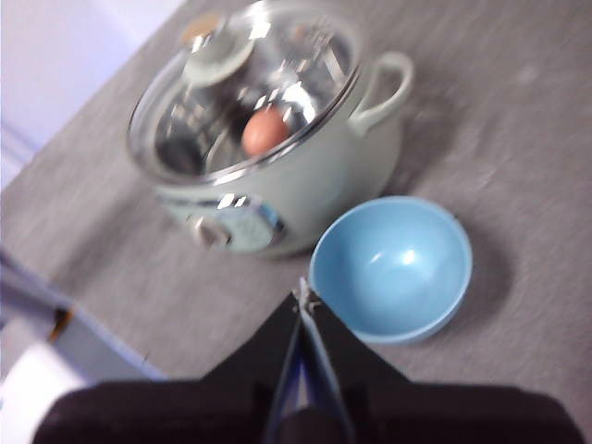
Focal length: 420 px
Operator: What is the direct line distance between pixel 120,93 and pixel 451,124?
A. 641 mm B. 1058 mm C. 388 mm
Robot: A. 641 mm
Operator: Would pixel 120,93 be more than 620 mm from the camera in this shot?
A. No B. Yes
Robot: B. Yes
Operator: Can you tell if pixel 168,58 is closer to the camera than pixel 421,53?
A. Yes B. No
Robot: B. No
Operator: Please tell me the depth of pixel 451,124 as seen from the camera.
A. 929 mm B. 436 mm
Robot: B. 436 mm
